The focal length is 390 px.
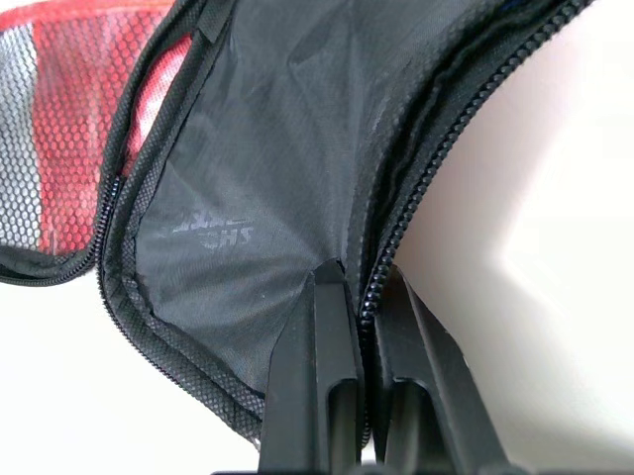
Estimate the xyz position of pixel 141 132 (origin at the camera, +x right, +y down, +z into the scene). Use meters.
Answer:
(-0.067, -0.042, 0.153)

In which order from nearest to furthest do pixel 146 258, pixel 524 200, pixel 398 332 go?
pixel 398 332
pixel 524 200
pixel 146 258

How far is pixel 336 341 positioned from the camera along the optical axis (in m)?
0.07

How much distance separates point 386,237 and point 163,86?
0.394 ft

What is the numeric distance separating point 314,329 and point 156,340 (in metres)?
0.08

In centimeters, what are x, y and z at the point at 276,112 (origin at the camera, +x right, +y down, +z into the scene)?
(-1.1, -3.9, 12.2)

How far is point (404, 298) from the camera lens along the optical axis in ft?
0.24

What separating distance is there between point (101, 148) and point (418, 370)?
15.9 cm

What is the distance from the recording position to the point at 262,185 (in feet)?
0.39

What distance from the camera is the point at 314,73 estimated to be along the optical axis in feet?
0.38

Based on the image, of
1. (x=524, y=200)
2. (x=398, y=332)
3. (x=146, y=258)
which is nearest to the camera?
(x=398, y=332)

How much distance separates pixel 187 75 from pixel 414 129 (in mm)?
109

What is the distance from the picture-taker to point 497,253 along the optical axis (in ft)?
0.32

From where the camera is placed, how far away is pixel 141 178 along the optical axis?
0.491 ft

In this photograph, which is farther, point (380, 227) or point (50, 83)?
point (50, 83)

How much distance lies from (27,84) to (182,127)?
9.6 centimetres

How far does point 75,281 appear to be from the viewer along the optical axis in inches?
6.98

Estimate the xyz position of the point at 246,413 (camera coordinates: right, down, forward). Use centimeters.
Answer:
(-1.7, 4.7, 10.3)

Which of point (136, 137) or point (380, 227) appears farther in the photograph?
point (136, 137)

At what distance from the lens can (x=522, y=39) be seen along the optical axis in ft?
0.20

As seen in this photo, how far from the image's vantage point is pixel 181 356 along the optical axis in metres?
0.12

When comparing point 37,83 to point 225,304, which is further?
point 37,83

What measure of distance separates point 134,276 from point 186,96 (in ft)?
0.23
